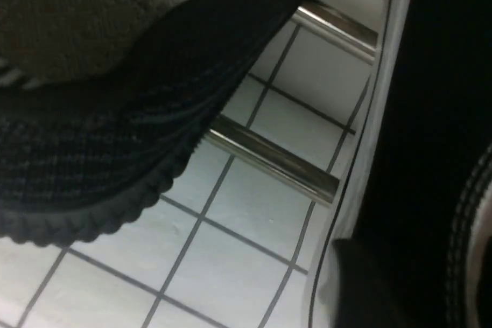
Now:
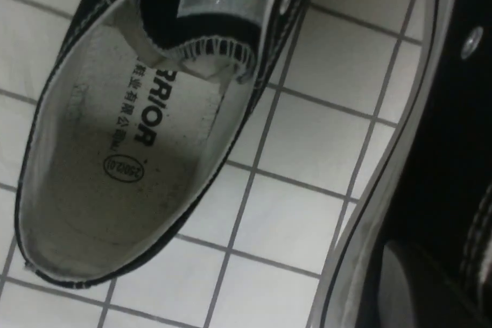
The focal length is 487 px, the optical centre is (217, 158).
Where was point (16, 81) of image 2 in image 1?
out of view
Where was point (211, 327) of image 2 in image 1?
out of view
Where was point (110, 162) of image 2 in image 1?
out of view
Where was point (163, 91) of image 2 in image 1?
out of view
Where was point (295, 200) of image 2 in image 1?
out of view
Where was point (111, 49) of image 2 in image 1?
out of view
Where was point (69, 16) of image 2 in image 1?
out of view
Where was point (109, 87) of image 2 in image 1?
out of view
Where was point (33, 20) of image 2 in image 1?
out of view
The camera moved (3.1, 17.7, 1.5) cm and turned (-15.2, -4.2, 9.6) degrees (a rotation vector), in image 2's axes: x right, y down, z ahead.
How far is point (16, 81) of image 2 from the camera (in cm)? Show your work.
Match in image 1: out of view, so can't triangulate
Depth by eye ≈ 22.2 cm
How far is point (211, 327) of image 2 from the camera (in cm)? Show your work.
Match in image 1: out of view, so can't triangulate
Depth by eye ≈ 23.4 cm
